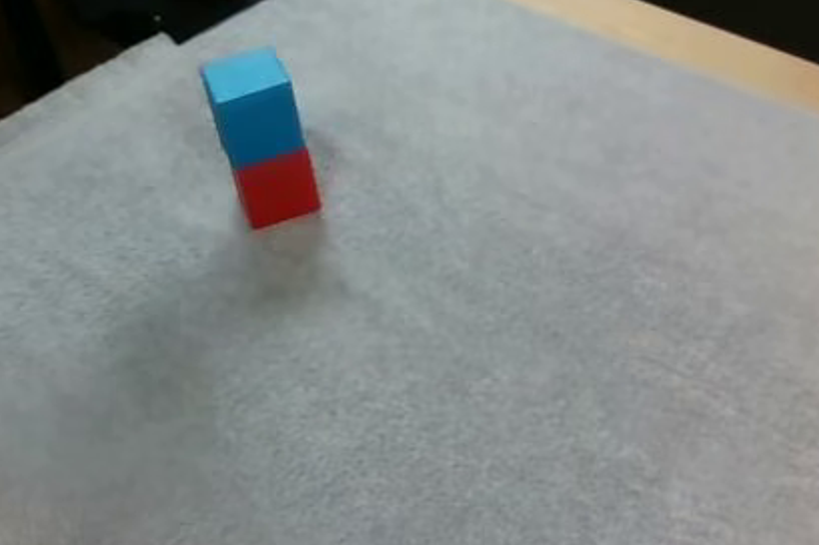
Would you be wrong to say the blue cube at pixel (249,85) is in neither the centre nor the right of the picture?

no

If your eyes travel up the frame, which of the red cube at pixel (275,187) or the blue cube at pixel (249,85) is the final one they meet?

the blue cube

Using the usual image convention with the origin at the top-left corner, which has a smaller row index: the red cube at pixel (275,187) or the blue cube at pixel (249,85)?

the blue cube

